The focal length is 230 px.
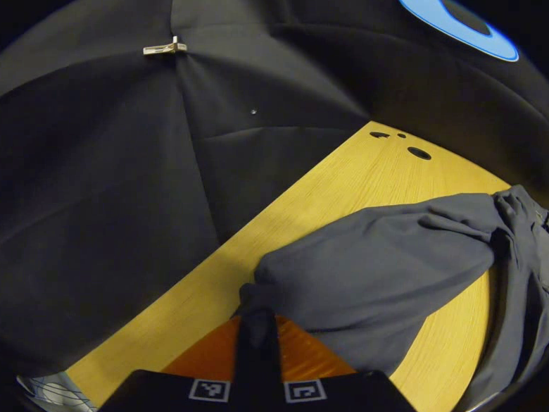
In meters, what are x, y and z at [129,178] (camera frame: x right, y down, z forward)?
(-0.319, -0.077, 0.425)

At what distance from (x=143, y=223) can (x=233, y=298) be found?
17.25 inches

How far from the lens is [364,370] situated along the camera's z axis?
10.2 centimetres

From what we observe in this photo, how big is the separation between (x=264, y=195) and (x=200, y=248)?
0.863 feet

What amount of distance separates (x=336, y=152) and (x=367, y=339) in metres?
0.35

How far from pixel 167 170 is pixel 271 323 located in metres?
0.49

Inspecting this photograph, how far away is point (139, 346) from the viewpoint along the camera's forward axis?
0.11 m

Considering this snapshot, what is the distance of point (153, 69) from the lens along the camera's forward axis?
0.36 metres

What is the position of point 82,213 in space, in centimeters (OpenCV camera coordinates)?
(-40.5, 0.6, 35.2)

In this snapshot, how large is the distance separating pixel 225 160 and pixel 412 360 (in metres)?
0.57

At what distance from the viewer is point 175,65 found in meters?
0.39

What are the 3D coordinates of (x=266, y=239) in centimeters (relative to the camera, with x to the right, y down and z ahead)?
(-0.8, 3.7, 22.1)

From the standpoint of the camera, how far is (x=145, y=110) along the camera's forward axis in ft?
1.29

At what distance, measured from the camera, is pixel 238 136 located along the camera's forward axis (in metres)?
0.54

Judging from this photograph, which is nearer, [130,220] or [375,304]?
[375,304]

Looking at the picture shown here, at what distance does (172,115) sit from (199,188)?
0.755 feet

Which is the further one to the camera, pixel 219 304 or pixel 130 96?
pixel 130 96

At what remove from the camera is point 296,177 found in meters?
0.62

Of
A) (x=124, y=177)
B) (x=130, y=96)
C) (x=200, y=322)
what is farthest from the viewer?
(x=124, y=177)

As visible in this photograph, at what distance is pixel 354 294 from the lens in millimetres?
155

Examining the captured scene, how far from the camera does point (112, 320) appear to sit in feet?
1.52

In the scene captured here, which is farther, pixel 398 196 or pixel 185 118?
pixel 185 118

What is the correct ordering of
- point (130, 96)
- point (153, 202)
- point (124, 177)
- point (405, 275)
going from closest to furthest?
1. point (405, 275)
2. point (130, 96)
3. point (124, 177)
4. point (153, 202)
